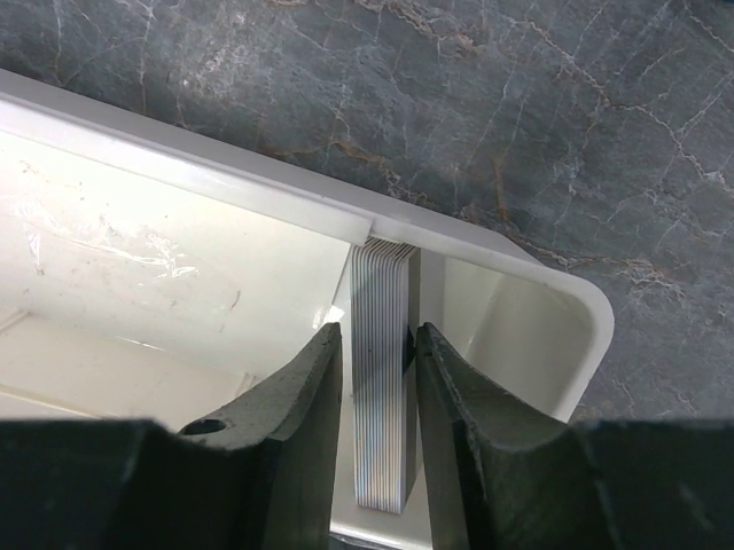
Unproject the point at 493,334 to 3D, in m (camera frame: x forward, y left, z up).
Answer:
(0.183, -0.047, -0.022)

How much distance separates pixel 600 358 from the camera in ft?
0.416

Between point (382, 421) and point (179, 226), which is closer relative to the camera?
point (382, 421)

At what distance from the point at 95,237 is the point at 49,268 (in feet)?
0.073

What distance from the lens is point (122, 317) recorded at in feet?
0.623

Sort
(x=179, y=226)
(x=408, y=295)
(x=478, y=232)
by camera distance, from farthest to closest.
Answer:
(x=179, y=226), (x=478, y=232), (x=408, y=295)

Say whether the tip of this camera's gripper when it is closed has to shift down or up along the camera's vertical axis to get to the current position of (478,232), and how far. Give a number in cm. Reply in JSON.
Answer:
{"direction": "up", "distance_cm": 3.1}

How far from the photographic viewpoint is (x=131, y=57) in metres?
0.163

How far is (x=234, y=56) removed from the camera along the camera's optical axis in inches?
6.37

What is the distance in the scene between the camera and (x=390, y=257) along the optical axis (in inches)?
4.85

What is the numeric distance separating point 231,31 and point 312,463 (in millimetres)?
137

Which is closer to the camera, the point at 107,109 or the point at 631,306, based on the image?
the point at 107,109

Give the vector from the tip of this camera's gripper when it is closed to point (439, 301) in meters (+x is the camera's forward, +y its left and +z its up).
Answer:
(0.036, -0.024, 0.007)

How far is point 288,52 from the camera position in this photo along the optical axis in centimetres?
16.1

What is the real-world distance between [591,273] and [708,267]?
0.146 feet

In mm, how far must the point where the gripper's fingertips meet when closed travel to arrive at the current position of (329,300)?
42

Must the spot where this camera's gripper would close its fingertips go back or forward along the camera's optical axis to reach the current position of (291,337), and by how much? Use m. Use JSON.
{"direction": "forward", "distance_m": 0.042}

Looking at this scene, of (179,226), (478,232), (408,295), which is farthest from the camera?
(179,226)

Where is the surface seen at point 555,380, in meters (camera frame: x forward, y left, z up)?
(0.138, -0.053, -0.030)

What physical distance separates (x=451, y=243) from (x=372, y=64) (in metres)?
0.077

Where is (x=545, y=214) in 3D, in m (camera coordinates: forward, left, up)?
(0.177, -0.065, 0.022)

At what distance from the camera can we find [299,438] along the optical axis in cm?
7.5

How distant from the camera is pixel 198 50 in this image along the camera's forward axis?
0.161 metres

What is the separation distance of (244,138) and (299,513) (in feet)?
0.429

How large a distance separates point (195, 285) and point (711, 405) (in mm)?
216

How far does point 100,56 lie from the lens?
16.3 cm

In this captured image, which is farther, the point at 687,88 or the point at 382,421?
the point at 687,88
